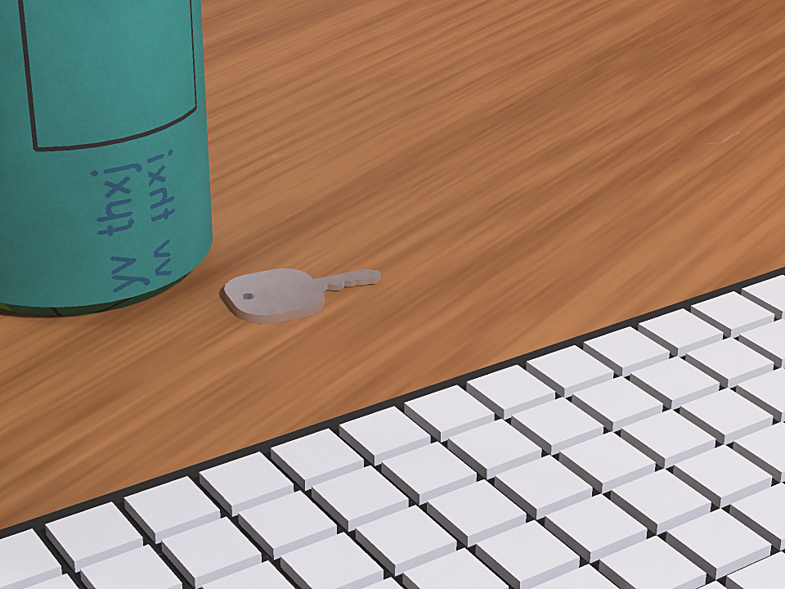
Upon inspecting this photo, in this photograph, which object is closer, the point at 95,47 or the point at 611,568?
the point at 611,568

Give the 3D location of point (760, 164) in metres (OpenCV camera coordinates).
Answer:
(0.131, -0.046, 0.587)

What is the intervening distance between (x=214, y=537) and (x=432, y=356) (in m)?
0.12

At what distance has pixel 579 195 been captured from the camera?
22.18 inches

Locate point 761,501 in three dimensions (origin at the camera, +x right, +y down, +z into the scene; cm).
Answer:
(8.3, 4.7, 37.4)

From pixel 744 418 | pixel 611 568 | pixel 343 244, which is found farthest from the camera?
pixel 343 244

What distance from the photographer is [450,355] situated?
0.47 meters

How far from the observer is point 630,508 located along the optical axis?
373 mm

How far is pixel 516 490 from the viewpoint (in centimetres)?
37.7

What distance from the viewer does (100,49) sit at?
1.463 ft

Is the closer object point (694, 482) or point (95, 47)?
point (694, 482)

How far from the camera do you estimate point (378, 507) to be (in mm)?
371

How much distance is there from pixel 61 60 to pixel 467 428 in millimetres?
149

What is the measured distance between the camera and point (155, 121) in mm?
466

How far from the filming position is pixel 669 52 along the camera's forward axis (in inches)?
27.23

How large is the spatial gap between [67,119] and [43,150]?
0.01 m

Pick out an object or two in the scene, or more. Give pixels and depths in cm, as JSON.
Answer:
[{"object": "key", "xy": [286, 293], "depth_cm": 49.2}]

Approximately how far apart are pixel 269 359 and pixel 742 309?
13.2 centimetres
